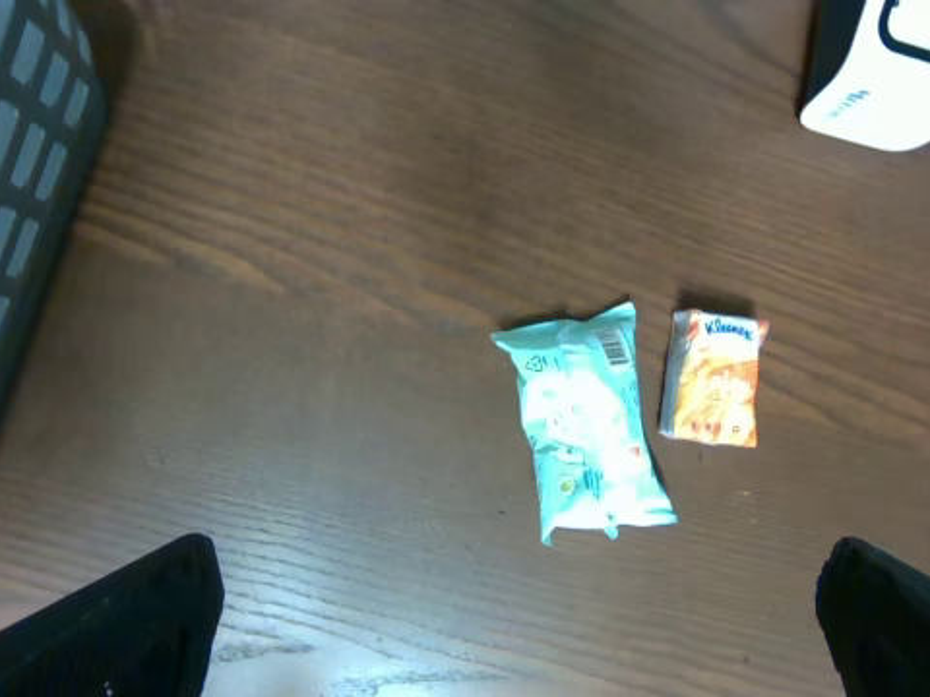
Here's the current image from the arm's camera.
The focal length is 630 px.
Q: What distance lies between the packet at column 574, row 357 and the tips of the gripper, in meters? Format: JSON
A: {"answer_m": 0.243}
